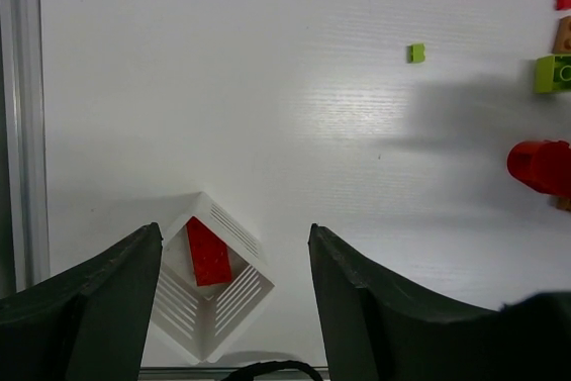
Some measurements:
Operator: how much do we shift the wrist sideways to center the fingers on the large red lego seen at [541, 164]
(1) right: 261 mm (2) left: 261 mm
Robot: 1
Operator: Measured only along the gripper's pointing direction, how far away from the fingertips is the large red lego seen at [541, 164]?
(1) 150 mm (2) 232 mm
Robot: 1
